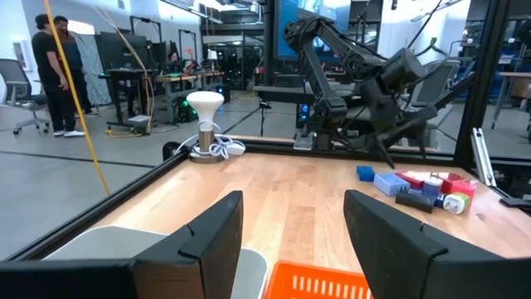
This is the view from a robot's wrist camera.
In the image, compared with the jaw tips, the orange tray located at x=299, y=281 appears lower.
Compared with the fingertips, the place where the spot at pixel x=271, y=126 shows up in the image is higher.
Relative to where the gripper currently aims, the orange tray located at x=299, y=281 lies 0.020 m to the right and 0.148 m down.
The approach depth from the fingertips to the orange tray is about 0.103 m.
